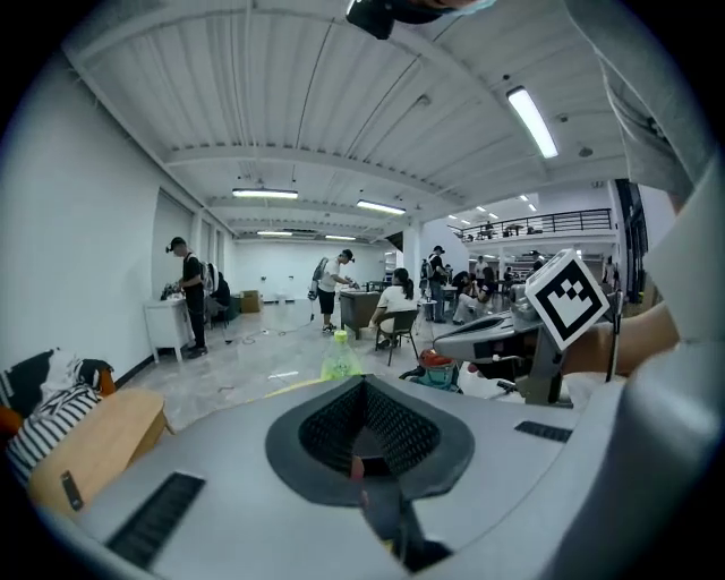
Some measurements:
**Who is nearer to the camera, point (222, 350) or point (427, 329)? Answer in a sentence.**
Point (222, 350) is closest.

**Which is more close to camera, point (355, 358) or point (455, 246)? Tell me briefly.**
Point (355, 358), I think.

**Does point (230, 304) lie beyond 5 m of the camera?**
no

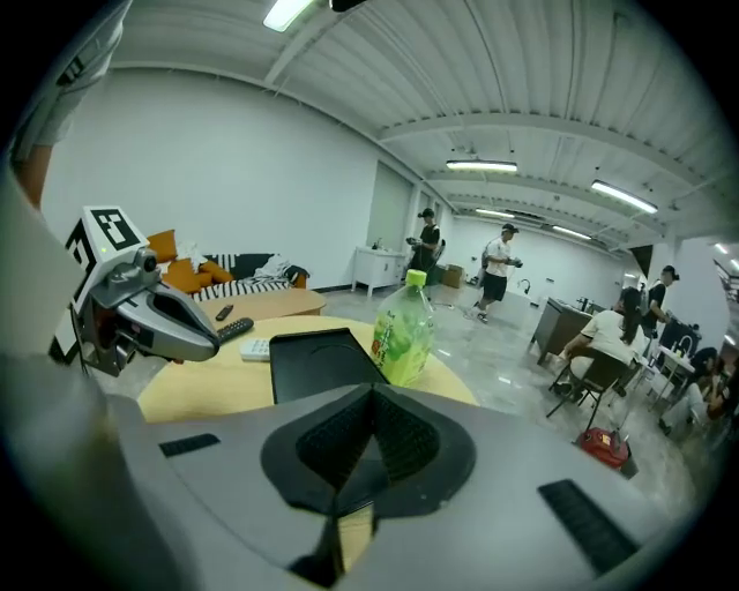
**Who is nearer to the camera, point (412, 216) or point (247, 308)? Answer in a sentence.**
Point (247, 308) is closest.

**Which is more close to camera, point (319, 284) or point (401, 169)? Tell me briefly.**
Point (319, 284), I think.

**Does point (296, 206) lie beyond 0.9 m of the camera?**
yes

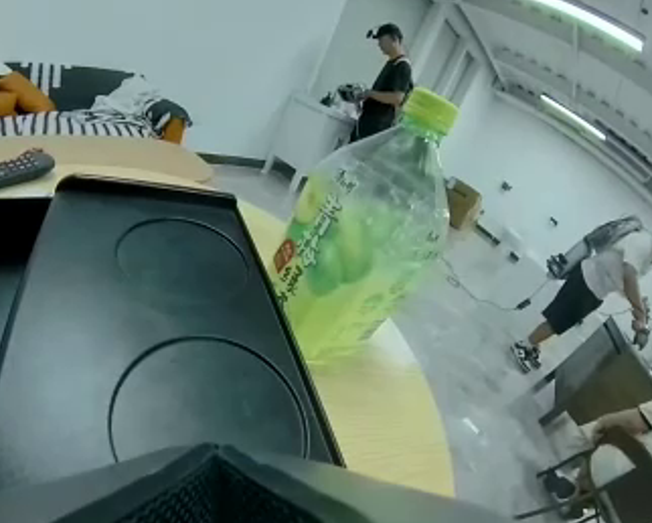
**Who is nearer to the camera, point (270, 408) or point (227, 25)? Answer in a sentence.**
Point (270, 408) is closest.

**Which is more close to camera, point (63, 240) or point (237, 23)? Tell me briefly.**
Point (63, 240), I think.

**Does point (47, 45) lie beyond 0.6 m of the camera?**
yes

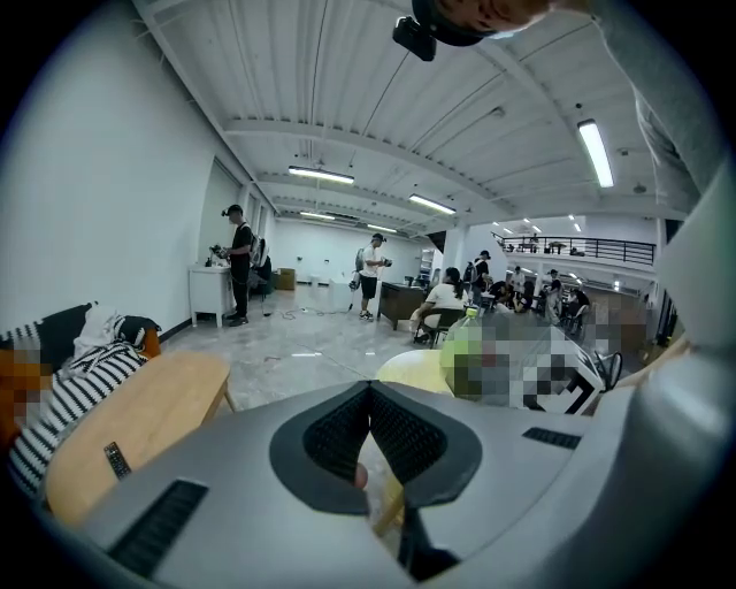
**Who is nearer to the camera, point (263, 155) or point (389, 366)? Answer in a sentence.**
Point (389, 366) is closest.

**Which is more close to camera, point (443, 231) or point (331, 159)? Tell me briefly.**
Point (331, 159), I think.

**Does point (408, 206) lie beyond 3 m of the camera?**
yes

